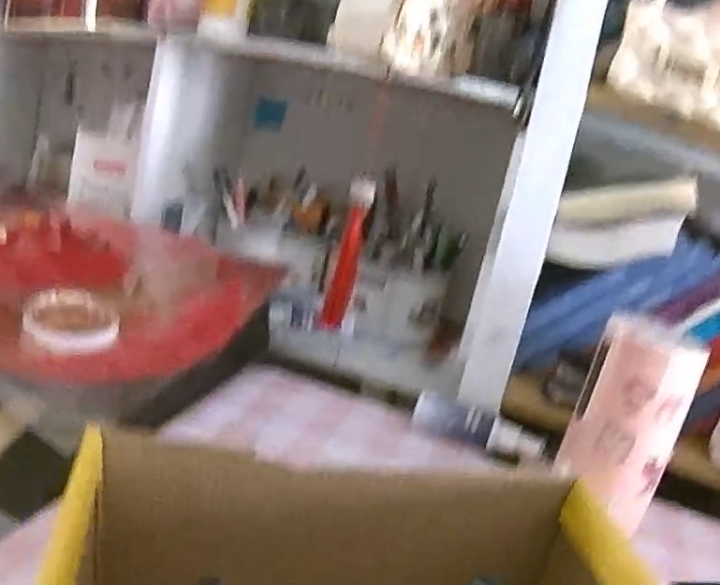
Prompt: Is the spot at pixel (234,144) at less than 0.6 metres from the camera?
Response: No.

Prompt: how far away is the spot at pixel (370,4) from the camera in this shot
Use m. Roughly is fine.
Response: Measured from the camera, the spot at pixel (370,4) is 0.52 metres away.

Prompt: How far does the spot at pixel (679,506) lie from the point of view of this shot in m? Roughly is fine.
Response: Seen from the camera, the spot at pixel (679,506) lies at a depth of 0.58 metres.

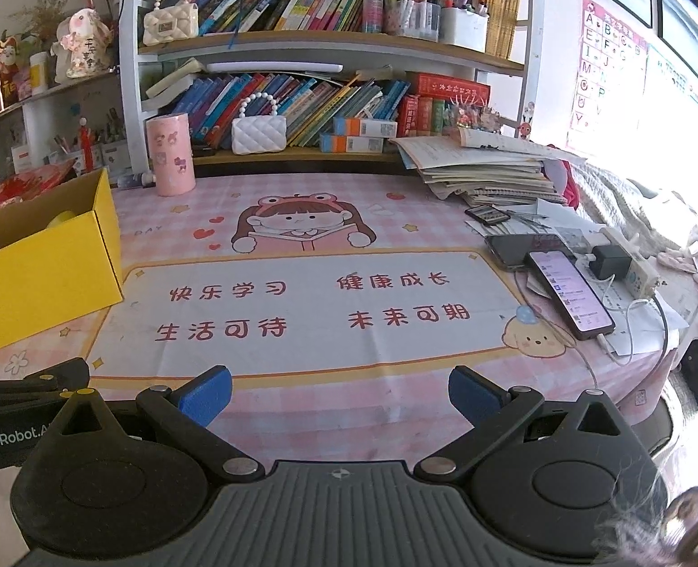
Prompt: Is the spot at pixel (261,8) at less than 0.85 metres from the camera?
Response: Yes.

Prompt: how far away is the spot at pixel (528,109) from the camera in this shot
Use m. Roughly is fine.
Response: Measured from the camera, the spot at pixel (528,109) is 0.66 metres away.

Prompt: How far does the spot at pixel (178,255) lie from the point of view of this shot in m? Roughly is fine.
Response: Seen from the camera, the spot at pixel (178,255) lies at a depth of 0.41 metres.

